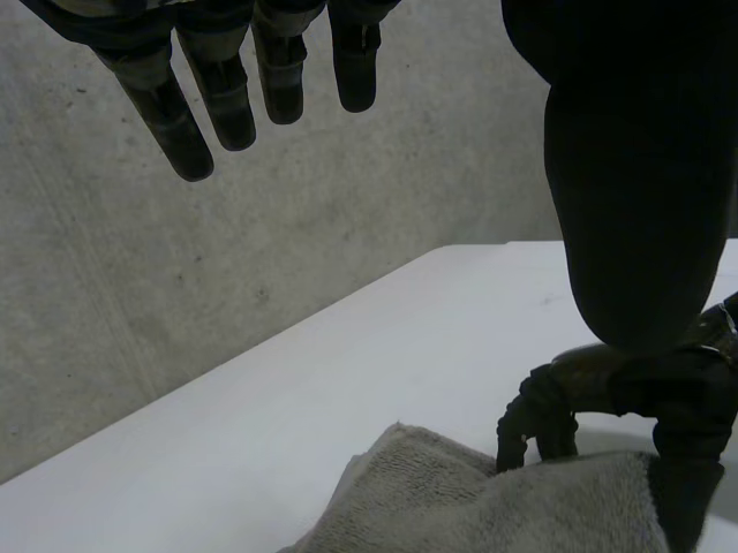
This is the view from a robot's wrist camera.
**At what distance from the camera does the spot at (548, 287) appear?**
Approx. 62.8 centimeters

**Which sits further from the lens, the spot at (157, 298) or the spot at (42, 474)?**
The spot at (157, 298)

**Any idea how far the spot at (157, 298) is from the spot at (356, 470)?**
Approx. 43.3 centimeters

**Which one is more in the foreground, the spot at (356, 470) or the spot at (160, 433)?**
The spot at (356, 470)

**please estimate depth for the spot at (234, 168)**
Approx. 71.8 centimeters

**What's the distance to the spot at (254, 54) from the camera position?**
Approx. 72.4 centimeters

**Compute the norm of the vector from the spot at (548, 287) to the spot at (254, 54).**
Approx. 58.1 centimeters

